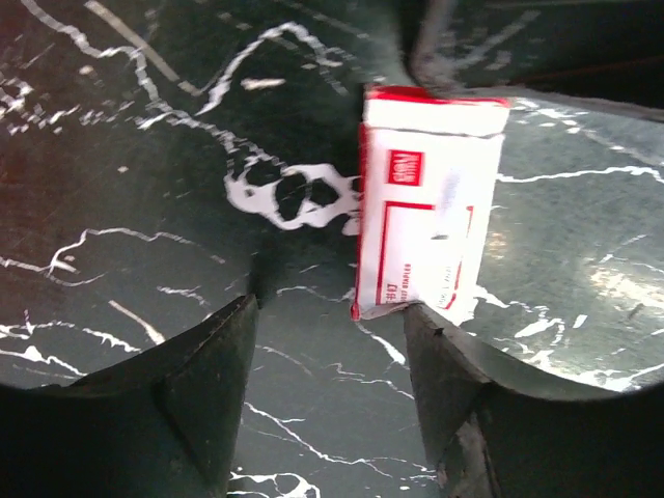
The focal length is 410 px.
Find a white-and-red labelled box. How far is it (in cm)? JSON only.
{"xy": [430, 153], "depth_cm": 11.8}
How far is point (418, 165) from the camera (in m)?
0.120
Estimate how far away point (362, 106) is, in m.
0.120
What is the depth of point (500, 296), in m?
0.148
